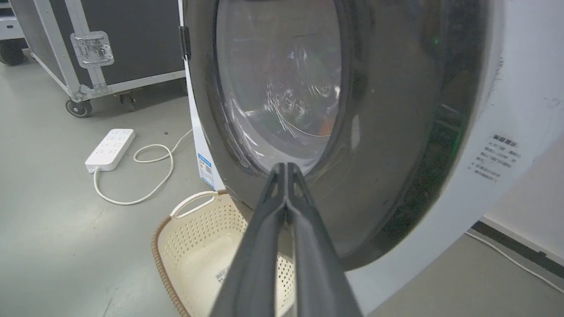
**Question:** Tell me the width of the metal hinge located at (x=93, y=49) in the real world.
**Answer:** 4.8 inches

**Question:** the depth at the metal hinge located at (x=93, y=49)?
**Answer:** 31.6 inches

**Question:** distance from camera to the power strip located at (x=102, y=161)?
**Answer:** 29.7 inches

